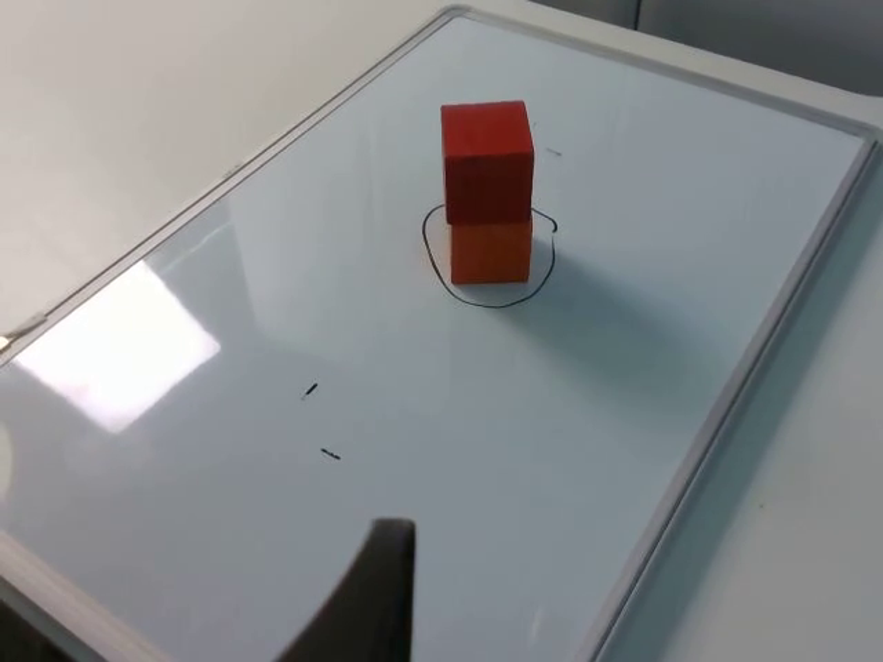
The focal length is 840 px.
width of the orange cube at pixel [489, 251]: 4.8 cm
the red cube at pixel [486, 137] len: 6.8 cm
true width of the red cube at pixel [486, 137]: 4.8 cm
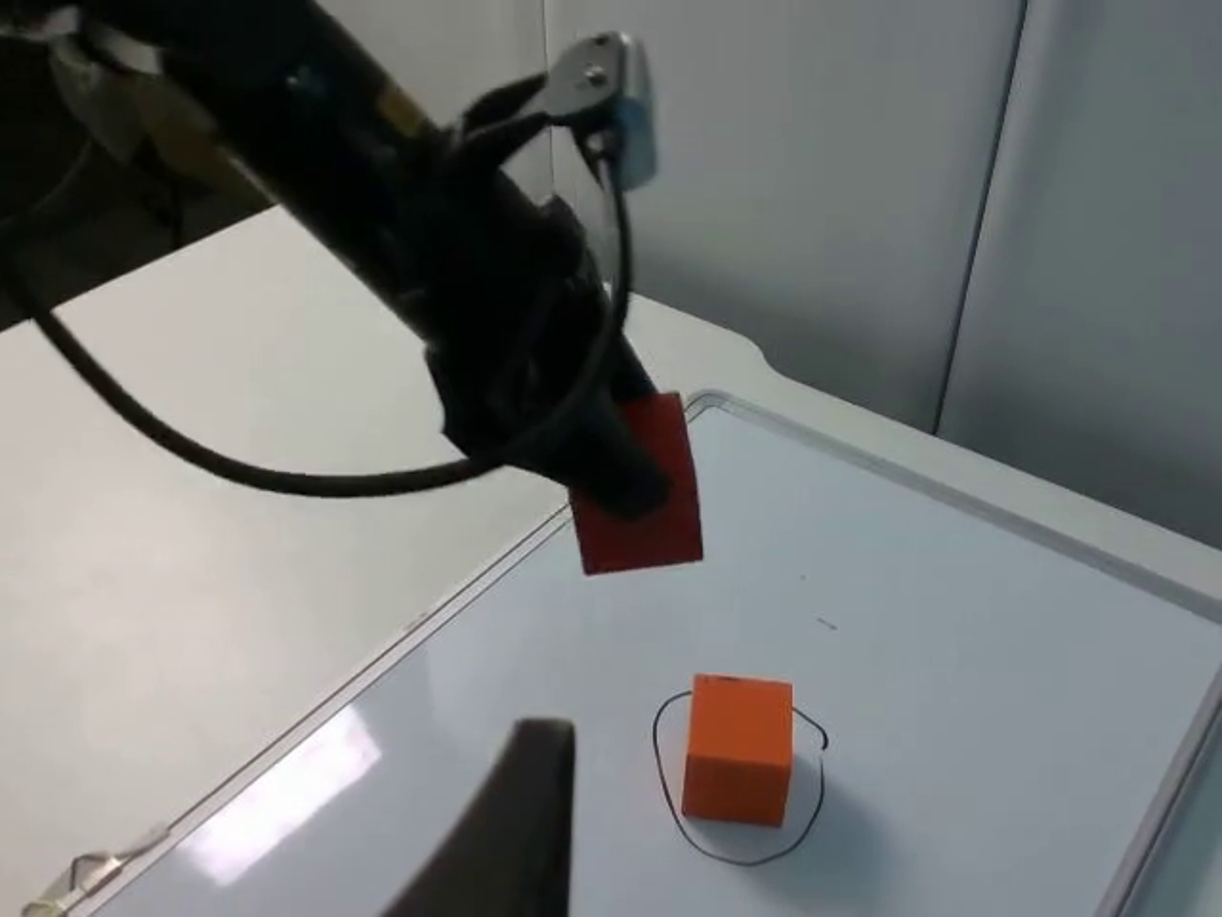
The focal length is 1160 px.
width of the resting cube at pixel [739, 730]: 4.8 cm
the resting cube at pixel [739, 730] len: 6.8 cm
